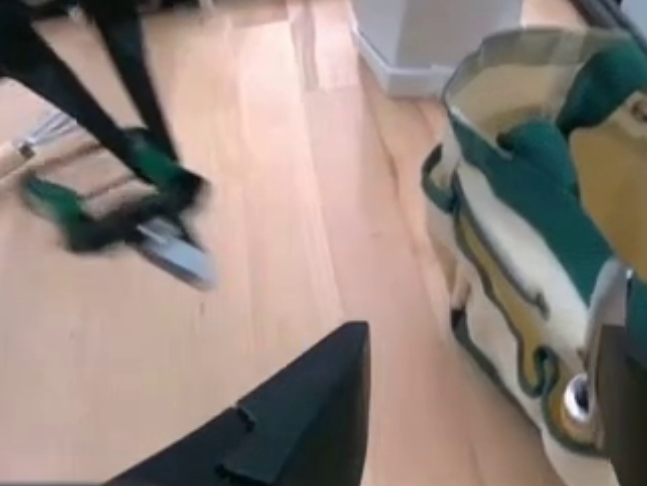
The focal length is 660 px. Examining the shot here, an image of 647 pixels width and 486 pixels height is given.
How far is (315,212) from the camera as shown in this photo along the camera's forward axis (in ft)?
1.346

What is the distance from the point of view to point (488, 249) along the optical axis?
235 mm

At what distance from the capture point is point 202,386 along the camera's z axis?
0.339 metres

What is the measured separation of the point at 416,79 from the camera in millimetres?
461

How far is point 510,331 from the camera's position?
0.816ft

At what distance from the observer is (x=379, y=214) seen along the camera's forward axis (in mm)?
402

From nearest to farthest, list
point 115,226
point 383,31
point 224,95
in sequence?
point 115,226
point 383,31
point 224,95

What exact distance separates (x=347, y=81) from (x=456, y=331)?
244 millimetres

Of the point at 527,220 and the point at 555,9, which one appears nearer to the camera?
the point at 527,220

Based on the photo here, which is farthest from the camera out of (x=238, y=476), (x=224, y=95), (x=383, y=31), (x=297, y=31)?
(x=297, y=31)

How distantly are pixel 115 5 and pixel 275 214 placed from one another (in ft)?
0.595

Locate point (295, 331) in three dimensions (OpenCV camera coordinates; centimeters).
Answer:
(-1.3, 4.7, 35.3)

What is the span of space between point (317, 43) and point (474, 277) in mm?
334

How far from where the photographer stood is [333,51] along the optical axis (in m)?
0.530

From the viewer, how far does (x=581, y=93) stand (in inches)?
10.09

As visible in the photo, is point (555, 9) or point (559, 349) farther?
point (555, 9)

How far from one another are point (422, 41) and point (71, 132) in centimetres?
25.5

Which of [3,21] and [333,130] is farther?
[333,130]

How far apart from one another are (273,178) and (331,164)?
39 millimetres

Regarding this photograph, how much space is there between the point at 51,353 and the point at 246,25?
326 millimetres

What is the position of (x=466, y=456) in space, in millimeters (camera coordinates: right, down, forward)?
(66, 98, 293)

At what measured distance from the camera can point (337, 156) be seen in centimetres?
44.3

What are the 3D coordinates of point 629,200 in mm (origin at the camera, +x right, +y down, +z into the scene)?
(134, -19, 269)
